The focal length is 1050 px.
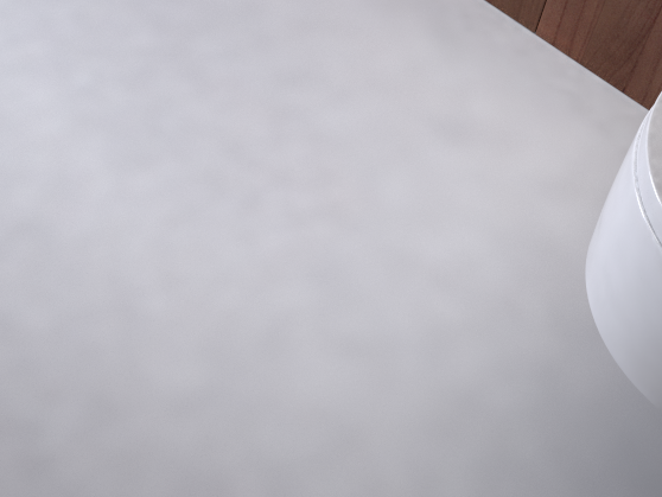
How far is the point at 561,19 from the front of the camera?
1453 millimetres

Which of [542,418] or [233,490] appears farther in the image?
[542,418]

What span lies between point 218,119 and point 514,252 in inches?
16.3

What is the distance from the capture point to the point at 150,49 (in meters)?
1.42

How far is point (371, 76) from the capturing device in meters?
1.43

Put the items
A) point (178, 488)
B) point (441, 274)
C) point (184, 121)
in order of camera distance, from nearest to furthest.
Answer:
point (178, 488) → point (441, 274) → point (184, 121)

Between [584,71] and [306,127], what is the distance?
41 centimetres

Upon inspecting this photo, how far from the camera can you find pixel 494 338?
1216 millimetres

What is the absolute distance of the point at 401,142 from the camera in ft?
4.49

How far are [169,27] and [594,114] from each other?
0.60 metres

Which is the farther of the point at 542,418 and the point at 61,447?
the point at 542,418

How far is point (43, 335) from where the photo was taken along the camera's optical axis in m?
1.16

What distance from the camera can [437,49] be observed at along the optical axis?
1472mm

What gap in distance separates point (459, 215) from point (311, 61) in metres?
0.31

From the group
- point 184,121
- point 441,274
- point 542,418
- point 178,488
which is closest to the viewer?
point 178,488

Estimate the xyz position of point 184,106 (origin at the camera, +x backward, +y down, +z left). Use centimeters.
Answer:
(-137, -19, 19)

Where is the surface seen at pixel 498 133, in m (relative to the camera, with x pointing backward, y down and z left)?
(-1.39, -0.15, -0.22)

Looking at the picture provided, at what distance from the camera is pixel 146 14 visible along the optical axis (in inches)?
57.4

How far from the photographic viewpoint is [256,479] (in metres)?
1.10

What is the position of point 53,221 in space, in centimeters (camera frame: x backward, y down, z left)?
(-125, -3, 33)

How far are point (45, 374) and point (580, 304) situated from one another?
0.62m

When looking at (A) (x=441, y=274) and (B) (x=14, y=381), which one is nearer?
(B) (x=14, y=381)

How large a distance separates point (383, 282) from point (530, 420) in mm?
228
